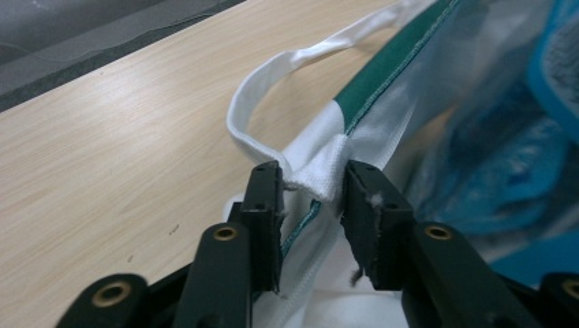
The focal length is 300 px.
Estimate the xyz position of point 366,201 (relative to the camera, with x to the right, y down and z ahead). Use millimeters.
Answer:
(21, 10, 81)

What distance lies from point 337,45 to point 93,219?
0.267 metres

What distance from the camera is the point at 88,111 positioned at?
27.3 cm

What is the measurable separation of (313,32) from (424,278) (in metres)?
0.319

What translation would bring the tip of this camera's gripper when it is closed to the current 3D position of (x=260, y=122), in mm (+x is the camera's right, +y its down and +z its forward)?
(-35, -44, 147)

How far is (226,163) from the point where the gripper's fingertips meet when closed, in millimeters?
141

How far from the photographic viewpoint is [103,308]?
0.177 feet

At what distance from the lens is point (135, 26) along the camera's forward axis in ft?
4.839

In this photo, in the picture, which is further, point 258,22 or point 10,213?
point 258,22

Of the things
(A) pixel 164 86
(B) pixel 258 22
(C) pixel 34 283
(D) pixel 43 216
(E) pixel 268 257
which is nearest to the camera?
(E) pixel 268 257

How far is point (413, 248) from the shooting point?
0.224ft

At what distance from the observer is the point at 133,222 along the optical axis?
216mm

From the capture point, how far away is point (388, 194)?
0.081 meters

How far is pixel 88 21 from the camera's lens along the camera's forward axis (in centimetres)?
149.5

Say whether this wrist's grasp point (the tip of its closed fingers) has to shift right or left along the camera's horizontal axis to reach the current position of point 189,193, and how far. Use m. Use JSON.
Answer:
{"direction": "left", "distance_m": 0.087}

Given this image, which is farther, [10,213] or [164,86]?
[164,86]

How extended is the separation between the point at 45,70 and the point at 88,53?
0.184m

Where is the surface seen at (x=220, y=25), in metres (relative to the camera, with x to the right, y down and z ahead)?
(-0.080, -0.160, 0.340)

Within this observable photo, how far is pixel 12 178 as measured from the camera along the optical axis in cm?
23.6

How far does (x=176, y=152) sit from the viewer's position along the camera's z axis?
9.75 inches

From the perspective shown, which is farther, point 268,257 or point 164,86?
point 164,86

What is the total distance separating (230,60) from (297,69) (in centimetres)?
7.2

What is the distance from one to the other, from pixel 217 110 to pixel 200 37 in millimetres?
112

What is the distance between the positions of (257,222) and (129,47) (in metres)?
1.609

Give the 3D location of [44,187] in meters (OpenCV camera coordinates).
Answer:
(-0.193, 0.019, 0.231)

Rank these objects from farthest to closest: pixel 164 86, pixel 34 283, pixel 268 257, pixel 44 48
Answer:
pixel 44 48 > pixel 164 86 > pixel 34 283 > pixel 268 257

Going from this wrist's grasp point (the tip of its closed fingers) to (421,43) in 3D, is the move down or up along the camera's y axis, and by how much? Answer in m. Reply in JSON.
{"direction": "up", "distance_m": 0.067}
